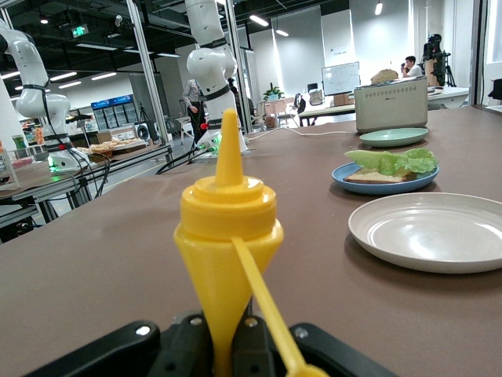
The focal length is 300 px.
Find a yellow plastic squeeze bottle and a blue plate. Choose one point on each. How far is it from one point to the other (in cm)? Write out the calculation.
Yellow plastic squeeze bottle: pixel (229, 204), depth: about 11.2 cm
Blue plate: pixel (424, 178), depth: about 51.7 cm
Offset in the image plane: about 30.4 cm
Depth offset = 51.7 - 11.2 = 40.5 cm
Distance = sqrt(offset in the image plane^2 + depth offset^2) = sqrt(30.4^2 + 40.5^2) = 50.6 cm
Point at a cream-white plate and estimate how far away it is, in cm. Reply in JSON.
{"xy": [431, 232], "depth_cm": 38.6}
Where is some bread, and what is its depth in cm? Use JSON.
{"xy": [365, 176], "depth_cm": 59.6}
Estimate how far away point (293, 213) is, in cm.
53.8
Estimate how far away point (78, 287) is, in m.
0.407
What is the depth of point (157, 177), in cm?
102.1
